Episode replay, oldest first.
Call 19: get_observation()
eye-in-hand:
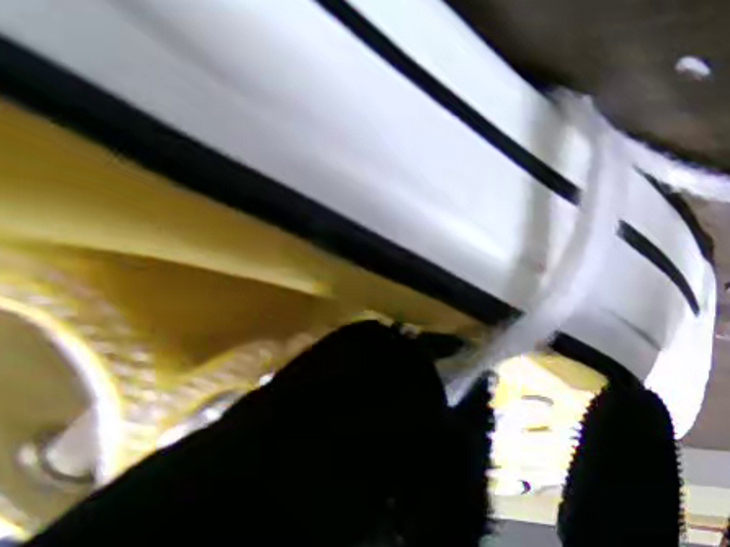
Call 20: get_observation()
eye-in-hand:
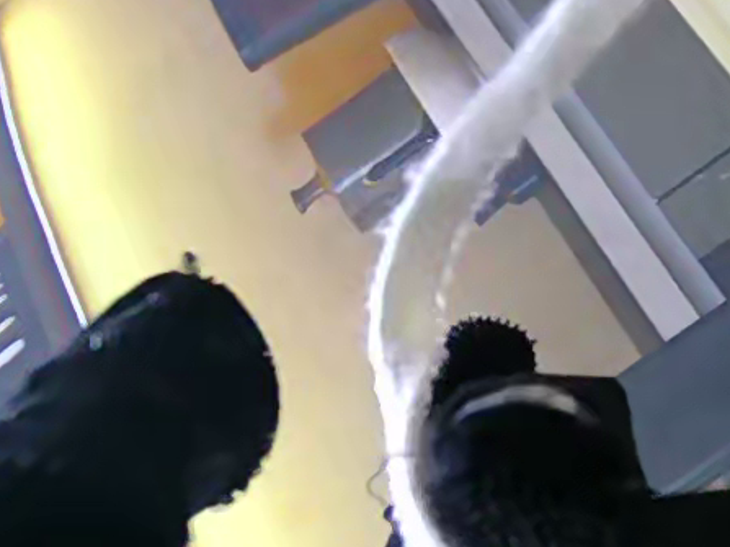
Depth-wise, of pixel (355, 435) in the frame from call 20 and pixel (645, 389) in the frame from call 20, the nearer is pixel (645, 389) in the frame from call 20.
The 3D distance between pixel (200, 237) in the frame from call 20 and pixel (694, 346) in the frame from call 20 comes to 37.5 cm.
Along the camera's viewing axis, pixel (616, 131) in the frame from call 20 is 54.4 cm out.
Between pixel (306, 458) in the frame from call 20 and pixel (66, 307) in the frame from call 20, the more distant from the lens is pixel (66, 307) in the frame from call 20.
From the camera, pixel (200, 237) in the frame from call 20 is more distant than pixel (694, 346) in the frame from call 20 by 21.8 cm.
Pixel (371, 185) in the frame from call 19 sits 10.1 cm from the camera.
